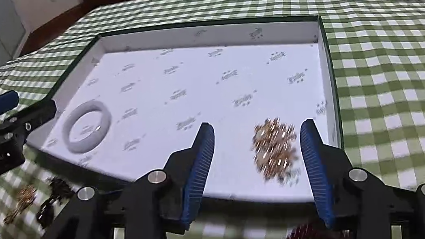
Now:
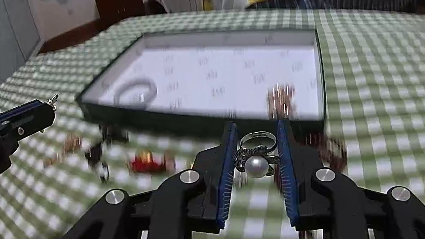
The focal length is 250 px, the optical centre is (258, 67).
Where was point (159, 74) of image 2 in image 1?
[117, 92]
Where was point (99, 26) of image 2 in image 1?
[82, 11]
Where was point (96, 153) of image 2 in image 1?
[47, 215]
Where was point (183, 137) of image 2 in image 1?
hidden
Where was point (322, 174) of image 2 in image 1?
on the gripper
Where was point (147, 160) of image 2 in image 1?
out of view
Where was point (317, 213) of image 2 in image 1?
on the gripper
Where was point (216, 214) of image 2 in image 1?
on the gripper
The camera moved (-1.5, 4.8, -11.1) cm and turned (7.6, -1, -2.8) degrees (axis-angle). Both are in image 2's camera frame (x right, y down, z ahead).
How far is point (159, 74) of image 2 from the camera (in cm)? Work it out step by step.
Same point in image 1: (117, 92)
Lens distortion: too large to triangulate
Depth by eye ≈ 38.0 cm
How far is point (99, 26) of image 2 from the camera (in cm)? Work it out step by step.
Same point in image 1: (82, 11)
Lens distortion: too large to triangulate
Depth by eye ≈ 219.4 cm
